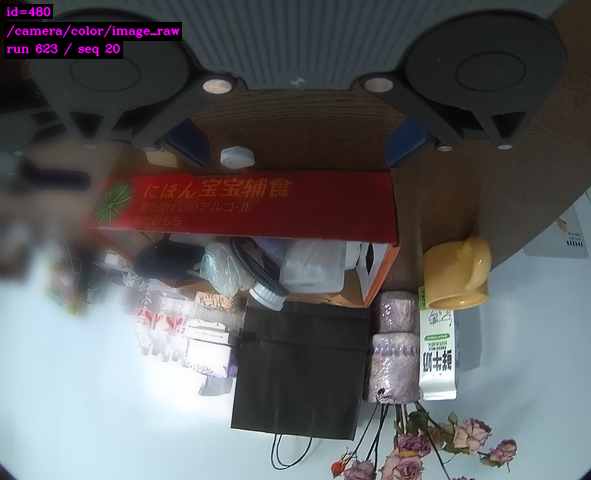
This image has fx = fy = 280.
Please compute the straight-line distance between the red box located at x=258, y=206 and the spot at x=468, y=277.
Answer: It comes to 26.2 cm.
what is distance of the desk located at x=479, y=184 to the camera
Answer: The camera is 22.4 cm from the desk located at x=479, y=184.
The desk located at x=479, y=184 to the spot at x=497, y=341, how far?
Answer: They're about 61.5 cm apart.
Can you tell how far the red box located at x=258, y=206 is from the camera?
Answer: It's roughly 22.3 cm from the lens.
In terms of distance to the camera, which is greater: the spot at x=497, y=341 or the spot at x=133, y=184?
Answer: The spot at x=497, y=341 lies farther out.
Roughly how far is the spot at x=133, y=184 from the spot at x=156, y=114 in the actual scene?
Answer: Approximately 23.8 cm.
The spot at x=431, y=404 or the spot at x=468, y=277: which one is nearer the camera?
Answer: Looks like the spot at x=468, y=277.
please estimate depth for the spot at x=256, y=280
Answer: About 27.8 cm from the camera.
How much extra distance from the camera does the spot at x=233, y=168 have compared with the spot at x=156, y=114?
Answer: About 16.4 cm further away.
